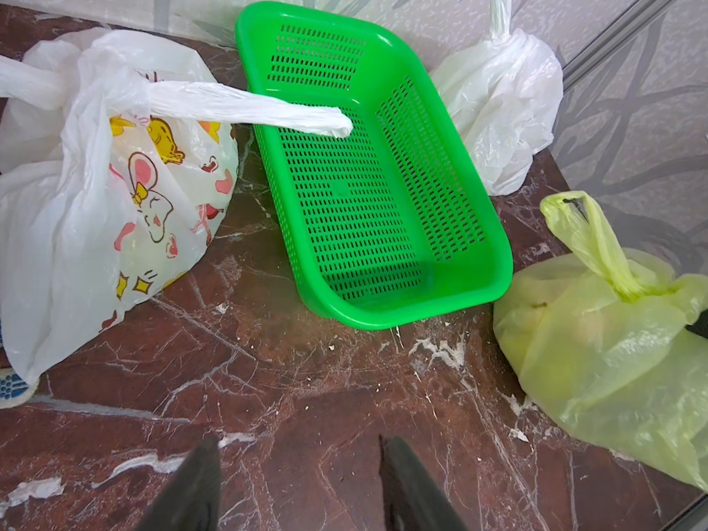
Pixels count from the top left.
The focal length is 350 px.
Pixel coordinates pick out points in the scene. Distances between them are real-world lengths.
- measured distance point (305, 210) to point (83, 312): 26.3 centimetres
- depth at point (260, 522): 28.8 centimetres
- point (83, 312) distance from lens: 21.0 centimetres
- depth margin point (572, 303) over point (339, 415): 6.0 centimetres
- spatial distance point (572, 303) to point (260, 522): 37.2 centimetres
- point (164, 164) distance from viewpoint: 25.3 centimetres
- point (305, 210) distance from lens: 42.6 centimetres
